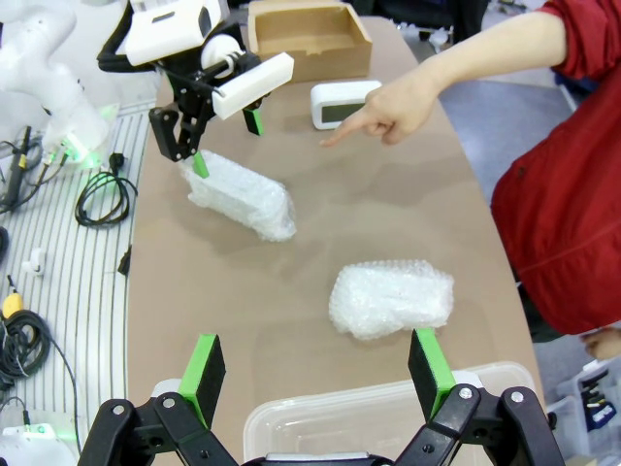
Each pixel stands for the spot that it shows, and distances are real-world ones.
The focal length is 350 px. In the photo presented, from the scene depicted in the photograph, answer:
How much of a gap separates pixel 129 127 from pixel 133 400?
71.4 centimetres

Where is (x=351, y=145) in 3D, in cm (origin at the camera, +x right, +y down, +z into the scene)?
(7.2, -16.7, 61.3)

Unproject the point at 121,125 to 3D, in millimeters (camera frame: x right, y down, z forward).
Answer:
(-519, -310, 840)

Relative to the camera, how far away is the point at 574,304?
50.0 centimetres

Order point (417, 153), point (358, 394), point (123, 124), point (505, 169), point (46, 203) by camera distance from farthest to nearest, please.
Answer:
1. point (505, 169)
2. point (123, 124)
3. point (46, 203)
4. point (417, 153)
5. point (358, 394)

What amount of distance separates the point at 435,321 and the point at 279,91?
535 millimetres

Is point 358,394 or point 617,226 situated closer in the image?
point 358,394

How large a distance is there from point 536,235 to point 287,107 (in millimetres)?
530

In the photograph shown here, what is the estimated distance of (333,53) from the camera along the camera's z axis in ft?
2.10

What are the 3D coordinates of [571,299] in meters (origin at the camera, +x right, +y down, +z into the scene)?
(0.462, 0.107, 0.504)

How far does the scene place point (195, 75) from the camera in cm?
26.7

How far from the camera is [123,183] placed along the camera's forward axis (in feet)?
2.42

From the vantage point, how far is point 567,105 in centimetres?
206.4

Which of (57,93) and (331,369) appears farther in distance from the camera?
(57,93)

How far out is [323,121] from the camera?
2.006ft

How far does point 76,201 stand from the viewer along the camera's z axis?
0.73 meters

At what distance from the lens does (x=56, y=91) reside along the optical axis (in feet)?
1.98

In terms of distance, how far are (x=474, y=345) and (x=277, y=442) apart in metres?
0.30

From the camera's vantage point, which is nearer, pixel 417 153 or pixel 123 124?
pixel 417 153

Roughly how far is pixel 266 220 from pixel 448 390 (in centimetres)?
39.1

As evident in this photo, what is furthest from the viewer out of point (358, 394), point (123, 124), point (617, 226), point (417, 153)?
point (123, 124)

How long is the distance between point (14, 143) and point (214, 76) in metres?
1.00

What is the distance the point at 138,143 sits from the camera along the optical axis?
0.81 m
